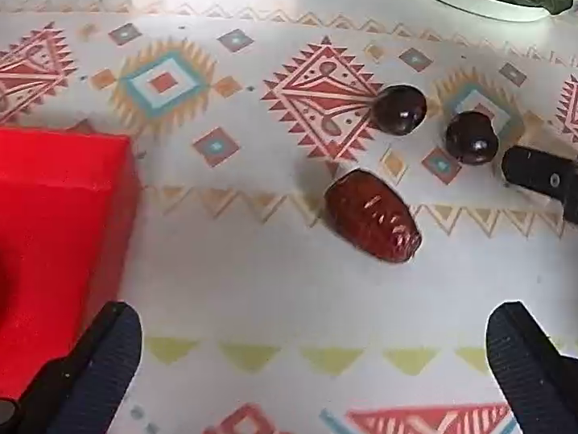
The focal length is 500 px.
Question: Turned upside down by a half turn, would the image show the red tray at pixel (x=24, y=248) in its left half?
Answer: no

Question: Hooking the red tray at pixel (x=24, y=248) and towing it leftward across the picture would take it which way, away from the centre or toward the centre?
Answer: away from the centre

